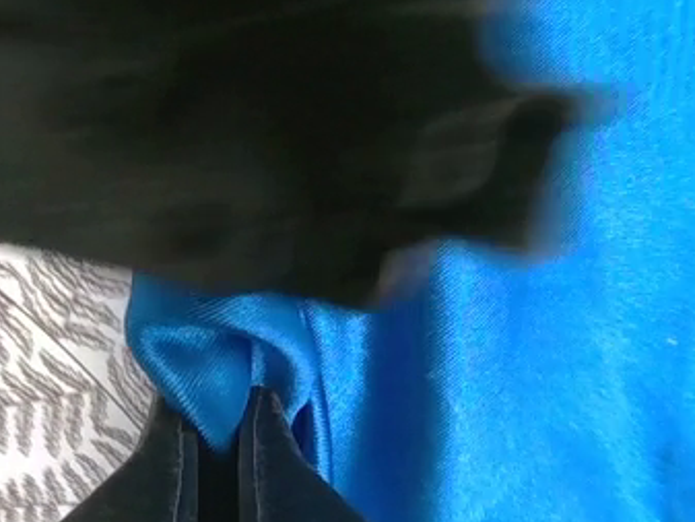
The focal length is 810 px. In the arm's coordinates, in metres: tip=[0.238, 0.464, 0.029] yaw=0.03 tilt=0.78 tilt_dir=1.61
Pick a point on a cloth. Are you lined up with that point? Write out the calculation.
Cloth: at (665, 395)
Going straight down, the gripper lands at: (225, 398)
Offset right in the picture ≈ 0.086 m
Offset up in the picture ≈ 0.000 m
Picture right, in the arm's axes = (cos(yaw), sin(yaw)) = (cos(0.03), sin(0.03)) = (1.000, 0.030)
Picture up, in the arm's axes = (-sin(yaw), cos(yaw)) = (-0.030, 1.000)
Move = offset right × picture right + offset up × picture up = 0.086 × (1.000, 0.030) + 0.000 × (-0.030, 1.000) = (0.086, 0.003) m
Target = tip + move = (0.238, 0.464) + (0.086, 0.003) = (0.324, 0.467) m
Distance to move = √(0.086² + 0.003²) = 0.086 m
Lined up (within 0.02 m)? 0.086 ≥ 0.02, so no
